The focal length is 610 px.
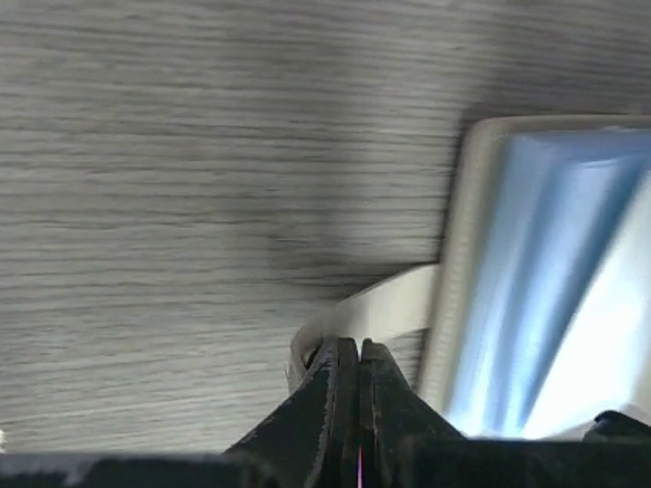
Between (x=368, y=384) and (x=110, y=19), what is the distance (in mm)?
83

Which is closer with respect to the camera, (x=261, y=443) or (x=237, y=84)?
(x=261, y=443)

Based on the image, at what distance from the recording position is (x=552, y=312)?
0.162m

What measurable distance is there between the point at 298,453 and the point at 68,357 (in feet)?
0.304

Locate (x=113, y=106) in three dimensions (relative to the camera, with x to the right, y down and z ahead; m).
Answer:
(-0.042, -0.027, 0.126)

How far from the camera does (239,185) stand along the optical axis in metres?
0.141

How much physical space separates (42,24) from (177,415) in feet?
0.337

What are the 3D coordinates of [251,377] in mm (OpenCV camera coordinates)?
(-20, 37, 169)

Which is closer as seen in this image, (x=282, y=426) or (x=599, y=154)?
(x=282, y=426)

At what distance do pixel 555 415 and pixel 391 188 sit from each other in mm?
93

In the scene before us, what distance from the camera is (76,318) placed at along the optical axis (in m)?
0.147

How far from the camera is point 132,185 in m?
0.135

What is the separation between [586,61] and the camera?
14.6 cm

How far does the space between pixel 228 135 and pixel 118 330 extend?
56 mm

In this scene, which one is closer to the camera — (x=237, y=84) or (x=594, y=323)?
(x=237, y=84)

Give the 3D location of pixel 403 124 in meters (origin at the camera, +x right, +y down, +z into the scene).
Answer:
(0.018, -0.028, 0.143)

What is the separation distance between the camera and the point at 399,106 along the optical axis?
0.140 metres

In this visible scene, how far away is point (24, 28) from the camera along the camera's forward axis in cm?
11.6

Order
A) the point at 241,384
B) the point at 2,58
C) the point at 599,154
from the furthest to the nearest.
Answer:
1. the point at 241,384
2. the point at 599,154
3. the point at 2,58

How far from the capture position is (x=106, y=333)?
0.151 metres

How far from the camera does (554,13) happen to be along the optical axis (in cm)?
13.8

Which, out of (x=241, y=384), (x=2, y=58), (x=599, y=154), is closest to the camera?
(x=2, y=58)
